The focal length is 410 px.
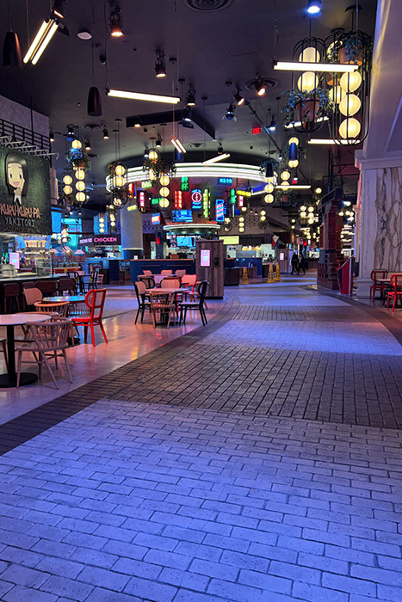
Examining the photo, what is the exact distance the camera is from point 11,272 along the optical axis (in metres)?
9.95

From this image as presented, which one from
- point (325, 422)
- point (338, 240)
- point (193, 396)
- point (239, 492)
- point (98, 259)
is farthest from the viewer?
point (98, 259)

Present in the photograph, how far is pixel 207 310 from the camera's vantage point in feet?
34.6

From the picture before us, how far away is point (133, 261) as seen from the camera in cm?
1866

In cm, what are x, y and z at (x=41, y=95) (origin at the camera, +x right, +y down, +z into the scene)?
(-419, -541, 1076)

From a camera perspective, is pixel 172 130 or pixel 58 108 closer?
pixel 58 108

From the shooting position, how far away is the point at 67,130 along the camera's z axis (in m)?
14.2

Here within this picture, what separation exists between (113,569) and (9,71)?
10.4 meters

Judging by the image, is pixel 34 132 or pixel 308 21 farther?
pixel 34 132

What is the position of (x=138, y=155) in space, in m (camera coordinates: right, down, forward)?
(-2.98, -6.91, 19.34)

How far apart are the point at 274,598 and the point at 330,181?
1637 centimetres

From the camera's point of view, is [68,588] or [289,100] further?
[289,100]

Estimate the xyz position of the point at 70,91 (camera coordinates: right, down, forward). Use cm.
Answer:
(-340, -544, 1060)

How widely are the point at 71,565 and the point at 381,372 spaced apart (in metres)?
3.99

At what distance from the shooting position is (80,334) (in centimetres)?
765

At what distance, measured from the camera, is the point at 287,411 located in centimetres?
357

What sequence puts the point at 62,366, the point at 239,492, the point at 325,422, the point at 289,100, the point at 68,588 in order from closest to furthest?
1. the point at 68,588
2. the point at 239,492
3. the point at 325,422
4. the point at 62,366
5. the point at 289,100

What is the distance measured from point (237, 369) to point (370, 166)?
9699 mm

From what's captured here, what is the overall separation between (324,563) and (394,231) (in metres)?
12.0

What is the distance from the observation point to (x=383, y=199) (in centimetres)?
1209

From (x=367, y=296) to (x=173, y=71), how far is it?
8.31 m

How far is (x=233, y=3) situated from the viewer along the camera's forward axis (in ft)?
22.1

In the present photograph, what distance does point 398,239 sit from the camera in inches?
474
